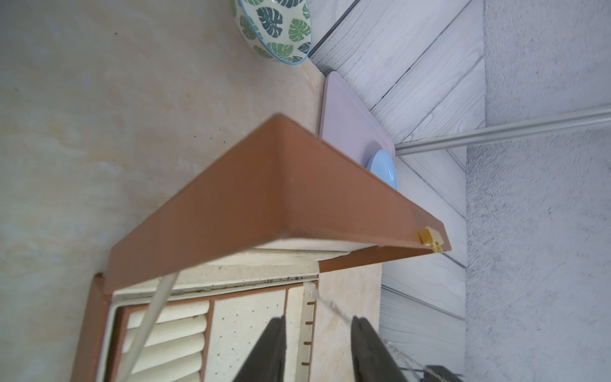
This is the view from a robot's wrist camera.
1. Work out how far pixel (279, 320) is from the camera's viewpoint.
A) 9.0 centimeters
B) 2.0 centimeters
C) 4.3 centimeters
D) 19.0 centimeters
A)
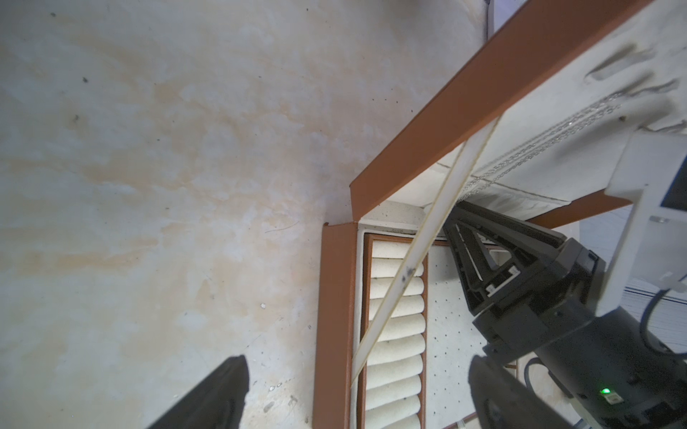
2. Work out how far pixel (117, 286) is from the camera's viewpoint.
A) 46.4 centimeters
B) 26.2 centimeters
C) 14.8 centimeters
C)
